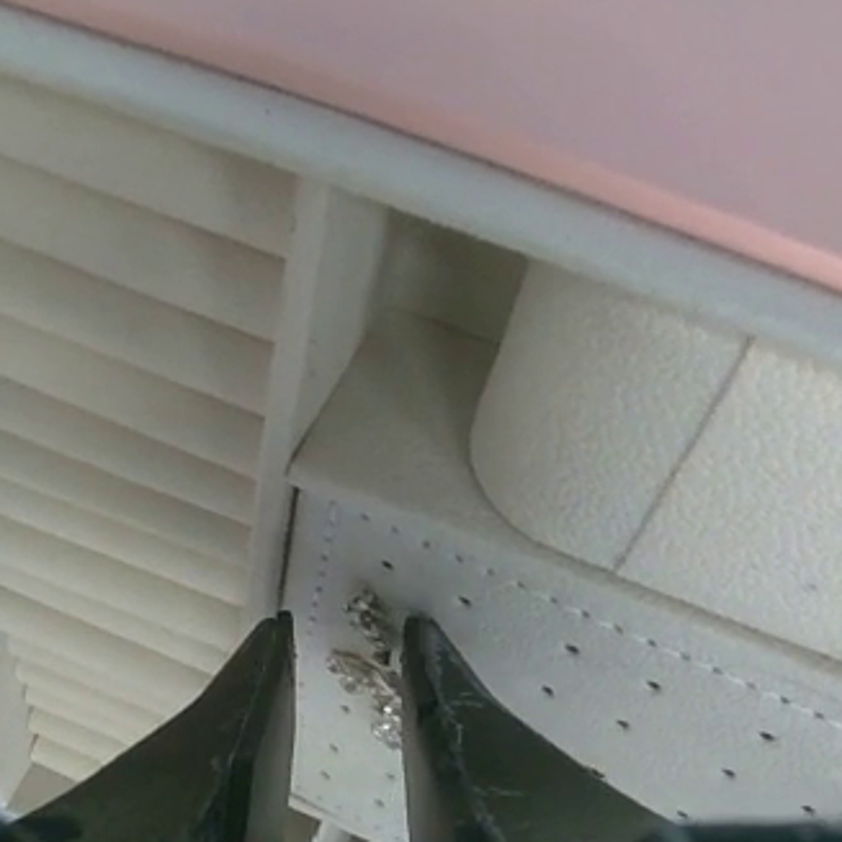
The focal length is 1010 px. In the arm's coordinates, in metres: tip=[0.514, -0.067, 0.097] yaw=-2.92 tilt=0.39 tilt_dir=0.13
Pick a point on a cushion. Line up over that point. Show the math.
Cushion: pixel (760, 482)
Where the gripper would land: (357, 608)
Error right in the image ≈ 0.046 m
Error up in the image ≈ 0.049 m
Image right, in the arm's axes = (cos(yaw), sin(yaw)) = (cos(-2.92), sin(-2.92)) = (-0.976, -0.220)
Image up, in the arm's axes = (-sin(yaw), cos(yaw)) = (0.220, -0.976)
Move = error right × image right + error up × image up = 0.046 × (-0.976, -0.220) + 0.049 × (0.220, -0.976) = (-0.034, -0.058) m
Target = tip + move = (0.514, -0.067) + (-0.034, -0.058) = (0.480, -0.125) m
Distance to move = √((-0.034)² + (-0.058)²) = 0.067 m
Lined up before moving (within 0.02 m)? 0.067 ≥ 0.02, so no
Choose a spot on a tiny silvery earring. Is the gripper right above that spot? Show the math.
Tiny silvery earring: pixel (372, 665)
Where the gripper would land: (357, 608)
Error right in the image ≈ 0.002 m
Error up in the image ≈ -0.015 m
Image right, in the arm's axes = (cos(yaw), sin(yaw)) = (cos(-2.92), sin(-2.92)) = (-0.976, -0.220)
Image up, in the arm's axes = (-sin(yaw), cos(yaw)) = (0.220, -0.976)
Move = error right × image right + error up × image up = 0.002 × (-0.976, -0.220) + (-0.015) × (0.220, -0.976) = (-0.005, 0.014) m
Target = tip + move = (0.514, -0.067) + (-0.005, 0.014) = (0.509, -0.053) m
Distance to move = √((-0.005)² + 0.014²) = 0.015 m
Lined up (within 0.02 m)? 0.015 < 0.02, so yes
